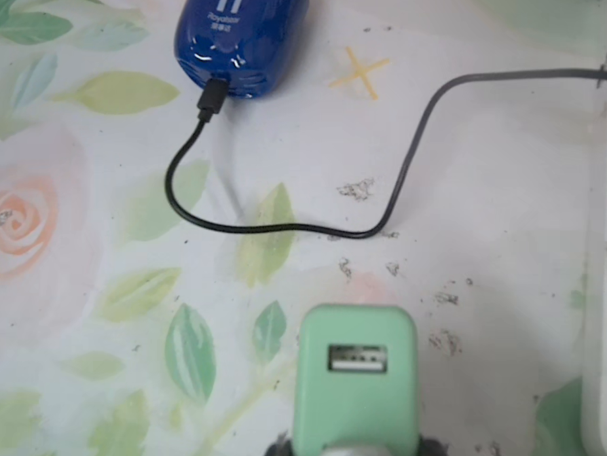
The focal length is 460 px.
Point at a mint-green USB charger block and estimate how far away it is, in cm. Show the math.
Position in the image: (358, 404)
Opposite edges: (294, 416), (418, 419)
Apparent size = √((418 - 294)² + (419 - 416)²) = 124 px
True size ≈ 2.1 cm
Depth = focal length × true size / apparent size = 460 × 2.1 / 124 = 7.8 cm
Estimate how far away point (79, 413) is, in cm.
17.6
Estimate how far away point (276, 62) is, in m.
0.208
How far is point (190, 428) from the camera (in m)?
0.171
